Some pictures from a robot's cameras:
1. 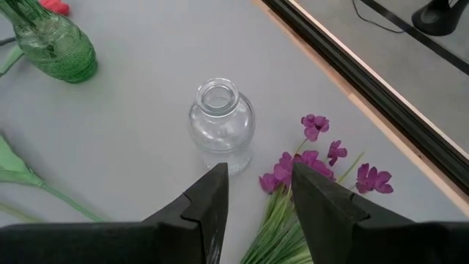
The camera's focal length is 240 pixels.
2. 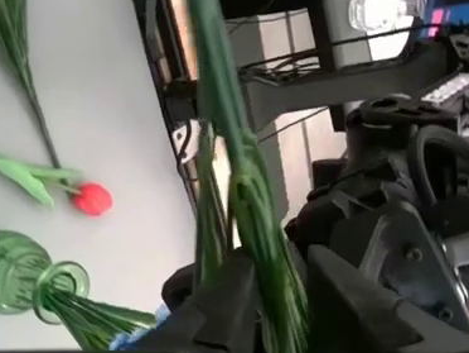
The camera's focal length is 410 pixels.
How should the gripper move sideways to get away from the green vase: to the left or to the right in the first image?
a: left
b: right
b: right

